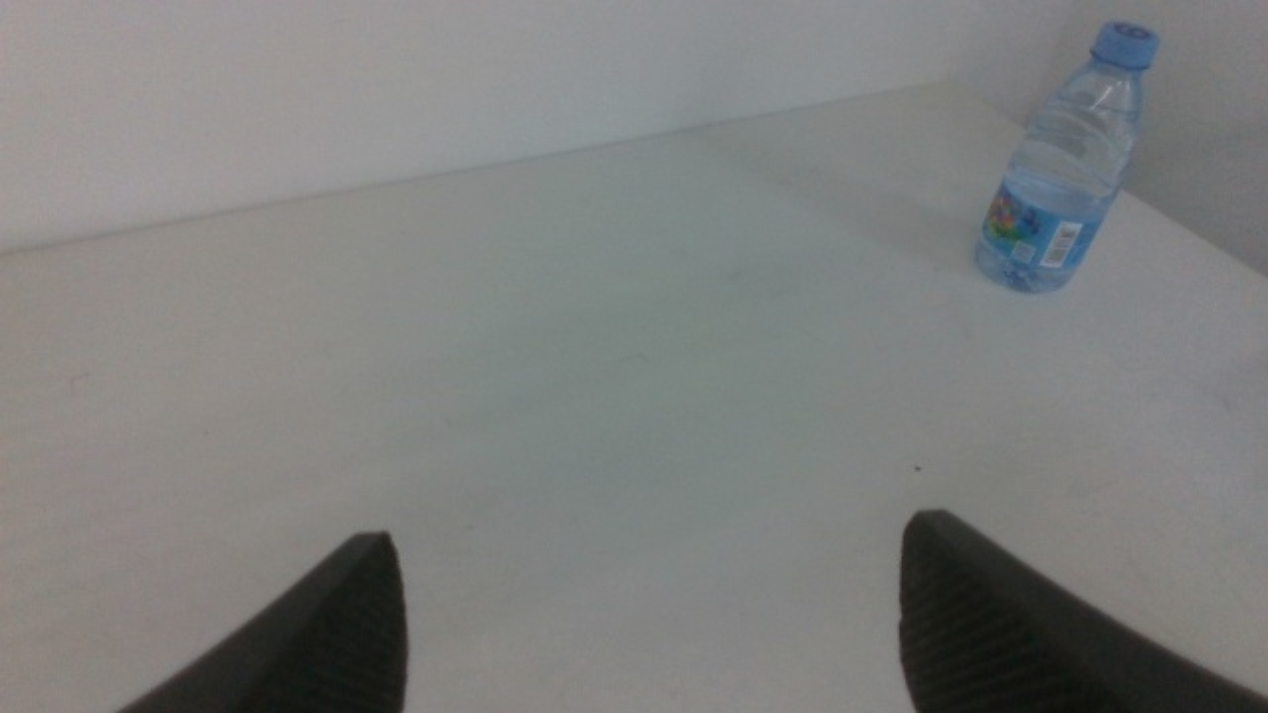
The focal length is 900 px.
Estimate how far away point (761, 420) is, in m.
0.488
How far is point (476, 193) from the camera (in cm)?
64.1
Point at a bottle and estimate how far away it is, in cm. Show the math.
Pixel: (1066, 167)
Edges: (1027, 132), (1120, 180)
Size in the image = sqrt((1120 - 1027)**2 + (180 - 132)**2) = 105 px
Real size ~ 6.0 cm
Distance from the camera = focal length * real size / size in the image = 900 * 6.0 / 105 = 51.4 cm
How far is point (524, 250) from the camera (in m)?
0.593
